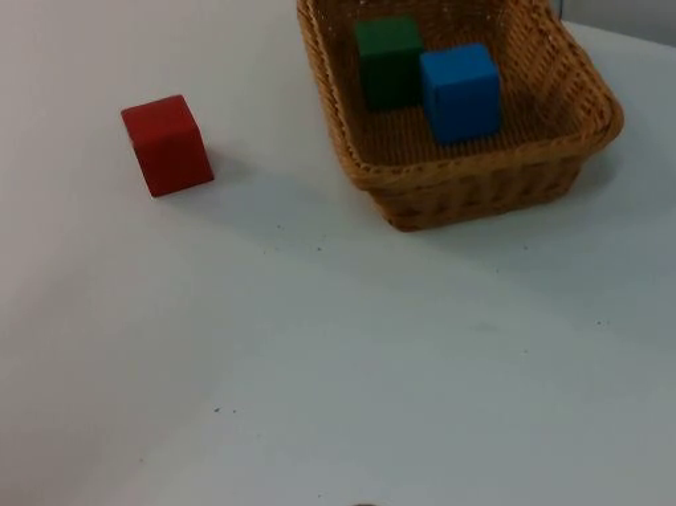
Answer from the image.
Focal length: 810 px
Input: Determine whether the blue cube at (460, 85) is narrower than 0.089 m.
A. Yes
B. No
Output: A.
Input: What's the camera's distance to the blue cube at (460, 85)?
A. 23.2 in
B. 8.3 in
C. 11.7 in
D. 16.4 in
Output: A.
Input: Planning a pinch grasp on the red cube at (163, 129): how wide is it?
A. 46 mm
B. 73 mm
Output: A.
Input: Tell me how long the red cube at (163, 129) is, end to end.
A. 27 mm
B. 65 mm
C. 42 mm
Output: B.
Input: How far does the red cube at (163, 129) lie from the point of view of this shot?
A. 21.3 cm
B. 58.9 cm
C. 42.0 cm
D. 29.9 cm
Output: B.
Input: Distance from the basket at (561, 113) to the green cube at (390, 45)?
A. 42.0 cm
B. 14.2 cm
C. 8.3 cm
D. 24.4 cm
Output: B.
